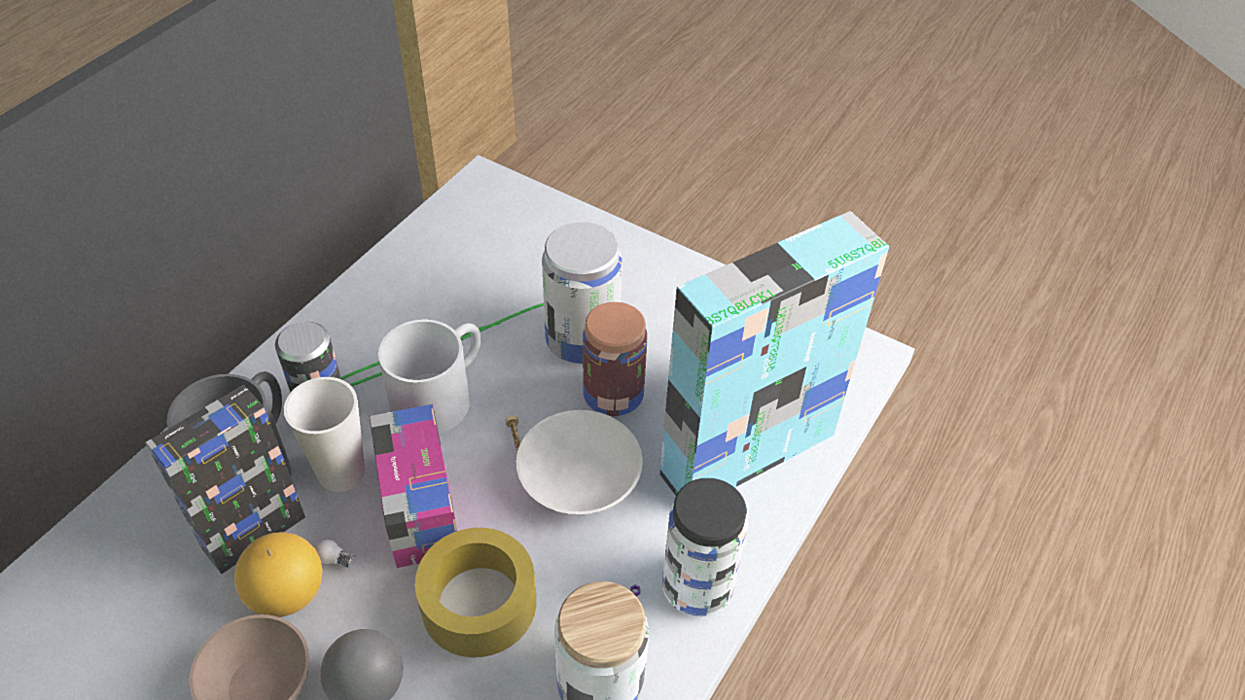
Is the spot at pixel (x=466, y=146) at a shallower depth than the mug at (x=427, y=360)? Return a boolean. false
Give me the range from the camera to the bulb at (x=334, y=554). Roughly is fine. 1035mm
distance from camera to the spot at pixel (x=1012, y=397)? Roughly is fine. 2174mm
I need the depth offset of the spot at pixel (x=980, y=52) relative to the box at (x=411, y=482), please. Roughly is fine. 1948mm
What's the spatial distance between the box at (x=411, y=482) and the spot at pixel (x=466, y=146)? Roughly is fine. 1585mm
